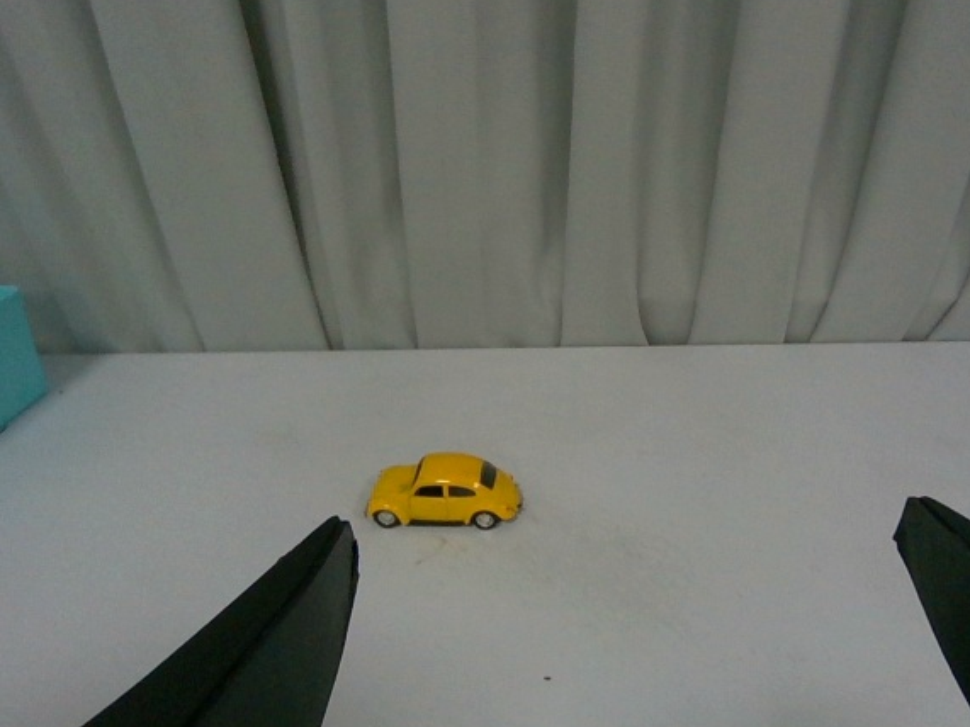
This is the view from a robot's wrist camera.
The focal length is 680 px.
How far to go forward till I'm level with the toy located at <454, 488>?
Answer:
260 millimeters
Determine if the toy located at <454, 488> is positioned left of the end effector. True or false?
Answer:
true
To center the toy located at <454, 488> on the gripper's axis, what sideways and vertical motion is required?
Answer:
66 millimeters left, then 211 millimeters down
